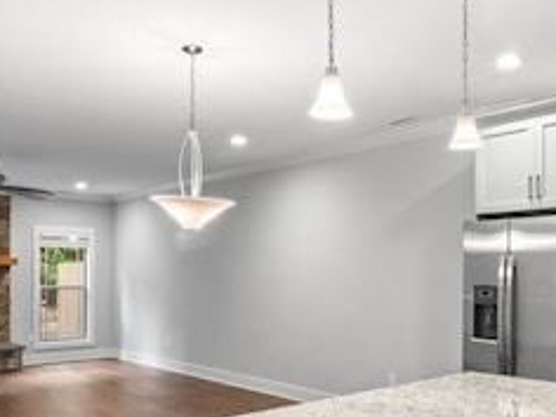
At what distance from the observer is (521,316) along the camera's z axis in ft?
13.1

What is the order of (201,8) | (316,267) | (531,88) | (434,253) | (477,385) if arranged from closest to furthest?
1. (477,385)
2. (201,8)
3. (531,88)
4. (434,253)
5. (316,267)

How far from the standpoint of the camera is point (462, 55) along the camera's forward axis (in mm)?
3894

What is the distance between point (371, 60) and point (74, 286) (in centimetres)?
808

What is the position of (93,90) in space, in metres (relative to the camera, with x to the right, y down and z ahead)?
(-1.26, -0.79, 4.94)

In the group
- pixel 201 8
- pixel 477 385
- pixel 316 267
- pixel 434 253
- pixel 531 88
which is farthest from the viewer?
pixel 316 267

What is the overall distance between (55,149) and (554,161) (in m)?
5.02

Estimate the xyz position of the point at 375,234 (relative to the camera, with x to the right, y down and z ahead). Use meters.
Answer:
(0.93, 0.26, 6.19)

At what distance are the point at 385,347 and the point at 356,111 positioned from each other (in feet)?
7.17

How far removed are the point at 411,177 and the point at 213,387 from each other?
374cm

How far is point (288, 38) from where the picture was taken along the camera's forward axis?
3795 mm

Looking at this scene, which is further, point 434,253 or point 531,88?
point 434,253

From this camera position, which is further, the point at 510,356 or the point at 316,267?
the point at 316,267

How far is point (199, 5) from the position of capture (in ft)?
11.2

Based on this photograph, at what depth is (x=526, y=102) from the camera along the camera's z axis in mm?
4805

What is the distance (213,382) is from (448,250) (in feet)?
13.2

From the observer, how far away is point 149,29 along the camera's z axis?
147 inches

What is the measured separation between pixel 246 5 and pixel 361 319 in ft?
12.1

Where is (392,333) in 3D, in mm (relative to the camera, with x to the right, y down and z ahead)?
(1060, 1154, 5946)

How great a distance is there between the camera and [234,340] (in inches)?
319

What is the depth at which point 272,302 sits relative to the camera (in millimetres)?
7485

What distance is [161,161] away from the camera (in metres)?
7.76
